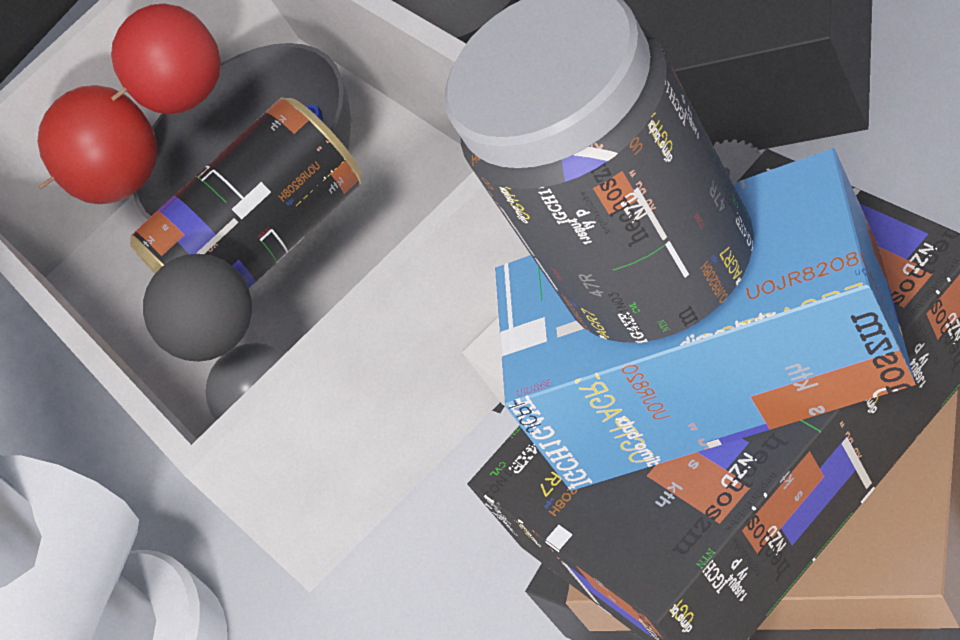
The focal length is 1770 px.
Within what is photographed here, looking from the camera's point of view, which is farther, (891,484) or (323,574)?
(323,574)

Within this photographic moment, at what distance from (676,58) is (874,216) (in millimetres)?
246

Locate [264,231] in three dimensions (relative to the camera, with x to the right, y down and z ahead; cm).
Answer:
(-11.8, -4.8, 96.5)

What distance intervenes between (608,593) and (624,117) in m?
0.20

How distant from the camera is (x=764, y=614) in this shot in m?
0.69

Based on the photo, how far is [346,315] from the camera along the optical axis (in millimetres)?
853

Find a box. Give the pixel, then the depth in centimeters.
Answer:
(725,365), 63.9 centimeters

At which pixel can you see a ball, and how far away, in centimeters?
(197, 307), 90.2 centimeters

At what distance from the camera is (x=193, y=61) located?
1035 millimetres

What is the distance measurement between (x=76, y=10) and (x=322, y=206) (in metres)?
0.48

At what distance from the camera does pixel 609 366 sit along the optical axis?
639 millimetres

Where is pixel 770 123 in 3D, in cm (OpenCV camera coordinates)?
(15.5, -10.5, 94.6)

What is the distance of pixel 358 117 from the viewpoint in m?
1.13

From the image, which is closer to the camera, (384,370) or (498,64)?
(498,64)

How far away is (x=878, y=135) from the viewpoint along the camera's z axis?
0.94 meters

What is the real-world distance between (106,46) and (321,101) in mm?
143

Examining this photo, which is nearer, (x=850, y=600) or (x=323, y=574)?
(x=850, y=600)

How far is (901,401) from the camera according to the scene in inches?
27.07

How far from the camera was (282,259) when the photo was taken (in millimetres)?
1083
